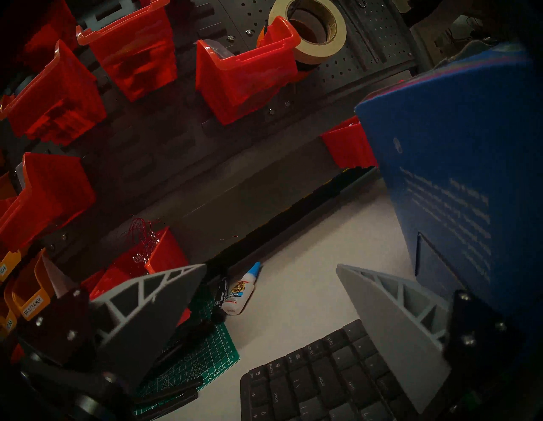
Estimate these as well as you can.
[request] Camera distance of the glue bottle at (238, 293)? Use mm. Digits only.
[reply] 312
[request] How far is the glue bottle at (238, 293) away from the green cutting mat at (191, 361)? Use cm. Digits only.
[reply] 11.3
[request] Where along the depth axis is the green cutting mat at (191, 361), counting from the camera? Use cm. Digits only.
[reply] 24.9
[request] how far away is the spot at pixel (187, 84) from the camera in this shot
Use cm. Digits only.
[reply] 31.5
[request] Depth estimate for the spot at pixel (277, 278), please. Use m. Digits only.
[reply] 0.330
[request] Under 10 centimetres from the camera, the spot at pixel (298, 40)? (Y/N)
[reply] N
